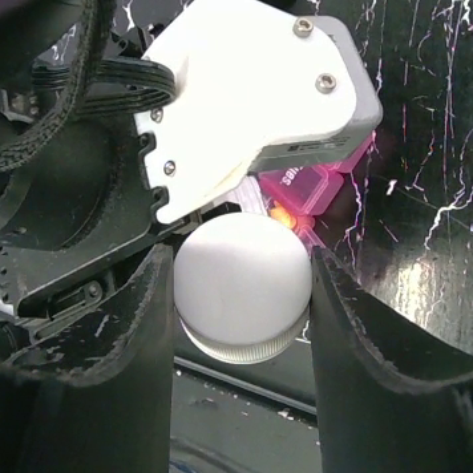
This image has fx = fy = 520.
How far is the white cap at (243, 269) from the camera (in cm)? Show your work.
Real size ≈ 4.0 cm
Opposite edges: (243, 213), (243, 363)
Apparent size = 363 - 213 = 150 px
Distance from the camera = focal length · real size / apparent size = 520 · 4.0 / 150 = 13.9 cm
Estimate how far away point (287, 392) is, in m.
0.314
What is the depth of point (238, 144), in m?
0.146
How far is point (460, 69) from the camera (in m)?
0.250
